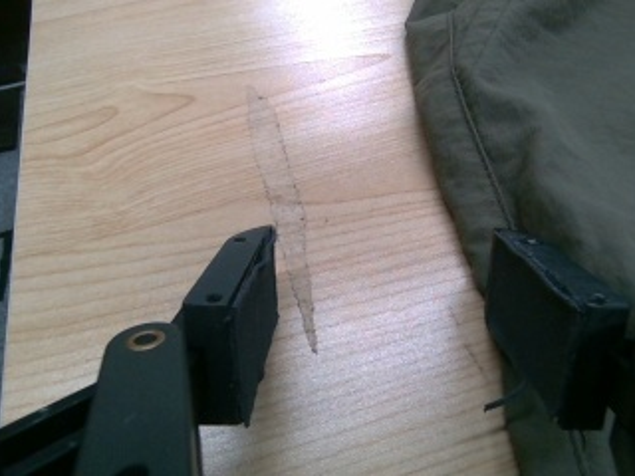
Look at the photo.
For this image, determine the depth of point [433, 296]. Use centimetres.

approx. 11.1 cm

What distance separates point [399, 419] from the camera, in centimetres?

approx. 9.7 cm

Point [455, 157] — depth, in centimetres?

approx. 11.2 cm

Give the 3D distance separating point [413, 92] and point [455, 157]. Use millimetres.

approx. 42 mm

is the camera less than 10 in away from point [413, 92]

yes

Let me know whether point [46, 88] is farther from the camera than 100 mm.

yes

